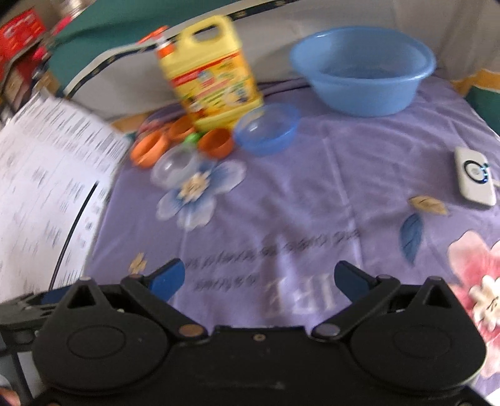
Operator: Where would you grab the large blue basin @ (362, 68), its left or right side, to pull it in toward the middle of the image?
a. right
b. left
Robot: b
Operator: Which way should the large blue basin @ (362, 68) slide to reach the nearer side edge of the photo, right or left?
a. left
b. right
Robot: b
